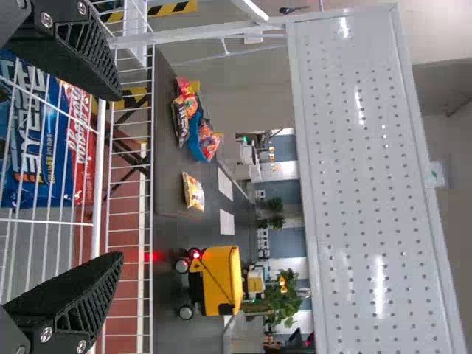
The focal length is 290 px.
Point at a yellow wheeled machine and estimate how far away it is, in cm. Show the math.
Location: (212, 267)
Edge pixels: (206, 249), (211, 315)
Size in the image = √((211 − 206)² + (315 − 249)²) = 66 px
Physical size ≈ 73.2 cm
Distance from the camera = focal length × physical size ÷ size in the image = 290 × 73.2 ÷ 66 = 321.6 cm
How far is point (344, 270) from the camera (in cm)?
41.1
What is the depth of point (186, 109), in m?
1.51
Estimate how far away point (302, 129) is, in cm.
46.3
